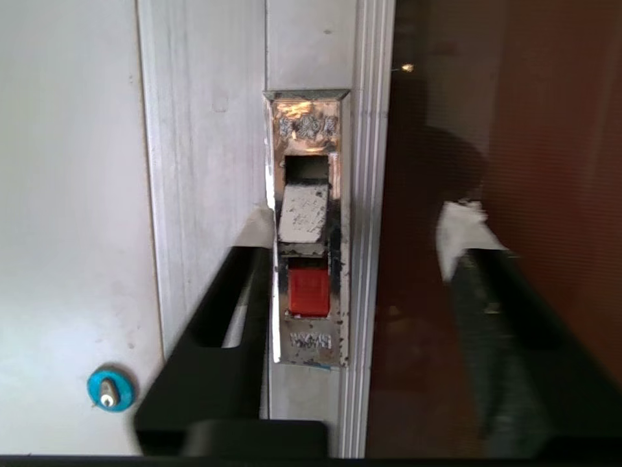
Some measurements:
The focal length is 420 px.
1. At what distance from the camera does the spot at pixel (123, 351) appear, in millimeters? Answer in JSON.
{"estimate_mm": 399}
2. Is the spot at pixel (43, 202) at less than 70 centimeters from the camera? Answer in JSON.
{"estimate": true}
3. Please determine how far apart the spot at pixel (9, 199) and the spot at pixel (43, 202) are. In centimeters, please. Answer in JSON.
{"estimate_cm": 3.2}
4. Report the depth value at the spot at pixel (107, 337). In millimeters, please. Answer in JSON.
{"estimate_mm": 398}
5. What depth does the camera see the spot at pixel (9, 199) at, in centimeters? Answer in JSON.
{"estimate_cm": 37.6}
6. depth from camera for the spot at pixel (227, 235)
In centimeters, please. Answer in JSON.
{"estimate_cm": 33.2}
